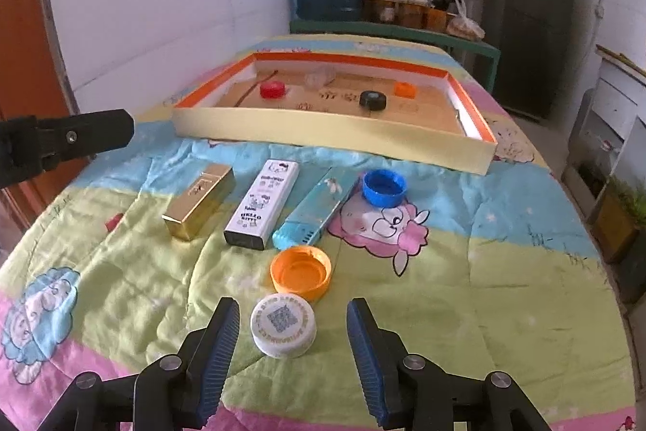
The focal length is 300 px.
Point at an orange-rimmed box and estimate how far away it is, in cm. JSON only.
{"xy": [416, 131], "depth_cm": 21.3}
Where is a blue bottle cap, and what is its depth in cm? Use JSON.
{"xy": [385, 188], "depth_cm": 20.5}
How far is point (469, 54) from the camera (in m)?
1.705
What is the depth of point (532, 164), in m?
0.237
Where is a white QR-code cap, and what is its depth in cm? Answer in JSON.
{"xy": [283, 325], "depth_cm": 12.7}
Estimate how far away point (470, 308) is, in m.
0.138
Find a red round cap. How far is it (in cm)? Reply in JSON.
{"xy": [272, 90], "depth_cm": 31.4}
